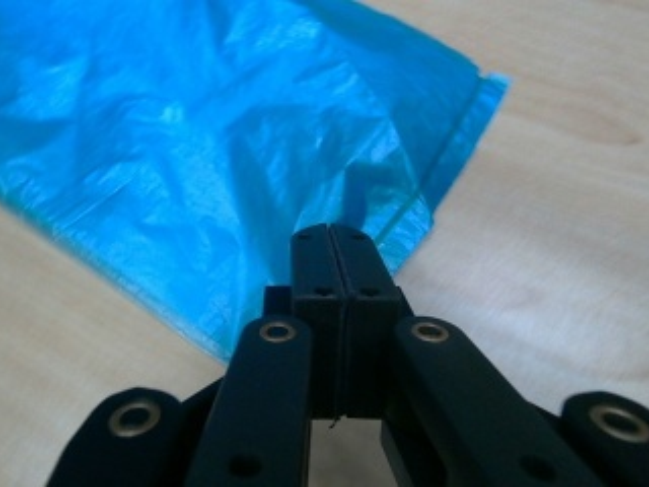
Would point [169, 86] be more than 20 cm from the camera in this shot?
no
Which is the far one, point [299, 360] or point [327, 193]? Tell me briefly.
Between point [299, 360] and point [327, 193], the one lying at greater depth is point [327, 193].
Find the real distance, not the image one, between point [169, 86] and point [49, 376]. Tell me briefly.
The estimated distance from point [49, 376] to point [169, 86] is 8.2 cm.
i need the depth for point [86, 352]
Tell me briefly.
The distance from the camera to point [86, 352] is 10.5 cm.
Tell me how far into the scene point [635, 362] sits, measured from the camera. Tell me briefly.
The distance from the camera to point [635, 362] is 11.0 cm.
